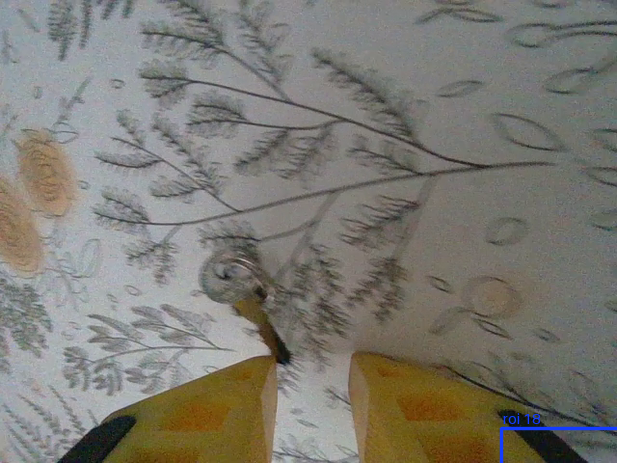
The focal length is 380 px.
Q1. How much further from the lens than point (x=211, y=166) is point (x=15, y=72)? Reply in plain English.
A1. Something like 0.9 in.

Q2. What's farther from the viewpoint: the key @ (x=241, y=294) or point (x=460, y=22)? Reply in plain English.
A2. Probably the key @ (x=241, y=294).

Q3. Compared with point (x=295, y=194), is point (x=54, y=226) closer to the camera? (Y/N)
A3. N

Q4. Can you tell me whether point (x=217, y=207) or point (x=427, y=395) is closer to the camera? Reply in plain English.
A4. Pretty sure it's point (x=427, y=395).

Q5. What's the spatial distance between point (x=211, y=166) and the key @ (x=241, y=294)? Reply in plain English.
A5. Close to 1.4 in.

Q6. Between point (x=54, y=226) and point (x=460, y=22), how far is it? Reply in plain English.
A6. 5.5 in or so.

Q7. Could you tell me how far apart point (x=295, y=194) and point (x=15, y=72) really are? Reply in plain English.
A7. approx 4.0 in

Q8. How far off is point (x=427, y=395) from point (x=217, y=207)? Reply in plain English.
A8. ~2.5 in

